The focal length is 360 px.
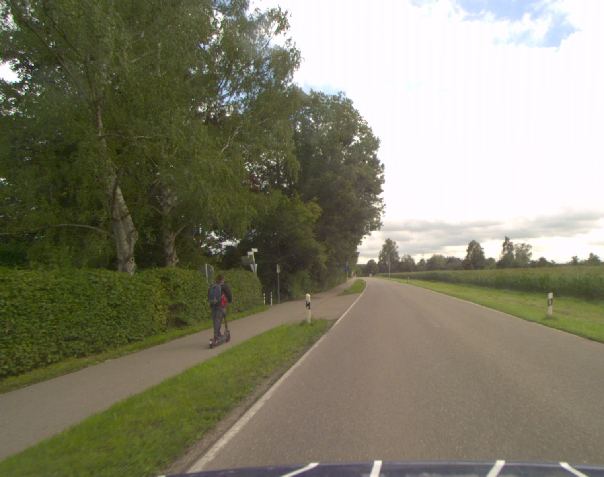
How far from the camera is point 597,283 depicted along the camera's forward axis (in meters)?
16.8

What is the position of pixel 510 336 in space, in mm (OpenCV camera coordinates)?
(5289, 2431, 8106)

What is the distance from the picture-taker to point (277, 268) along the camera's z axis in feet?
100

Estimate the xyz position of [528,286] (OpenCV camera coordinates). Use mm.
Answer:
(17941, 3560, 25378)

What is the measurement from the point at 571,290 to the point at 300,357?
20345 mm

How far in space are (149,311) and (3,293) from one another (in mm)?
4335

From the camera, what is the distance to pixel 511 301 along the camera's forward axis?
18.8m

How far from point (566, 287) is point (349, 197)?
20.1 m

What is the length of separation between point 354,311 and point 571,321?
30.3 feet

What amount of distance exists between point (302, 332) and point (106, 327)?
5.15 meters

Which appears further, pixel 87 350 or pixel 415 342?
pixel 87 350

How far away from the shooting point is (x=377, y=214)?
1482 inches

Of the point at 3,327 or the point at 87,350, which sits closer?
the point at 3,327

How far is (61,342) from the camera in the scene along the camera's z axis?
31.1 feet

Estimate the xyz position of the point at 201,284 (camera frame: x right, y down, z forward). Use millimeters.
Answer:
(-3901, 1944, 16077)

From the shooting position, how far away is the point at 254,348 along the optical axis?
9.52 metres

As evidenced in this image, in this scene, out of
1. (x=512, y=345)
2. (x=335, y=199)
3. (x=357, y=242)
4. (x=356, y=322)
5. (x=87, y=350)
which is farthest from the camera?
(x=357, y=242)

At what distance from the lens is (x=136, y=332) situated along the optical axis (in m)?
12.0

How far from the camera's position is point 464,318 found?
1173 cm

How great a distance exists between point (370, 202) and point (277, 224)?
592 inches

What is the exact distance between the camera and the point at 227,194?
54.3ft

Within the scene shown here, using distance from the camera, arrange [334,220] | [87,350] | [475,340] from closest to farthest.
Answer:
[475,340], [87,350], [334,220]

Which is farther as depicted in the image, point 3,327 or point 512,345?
point 3,327
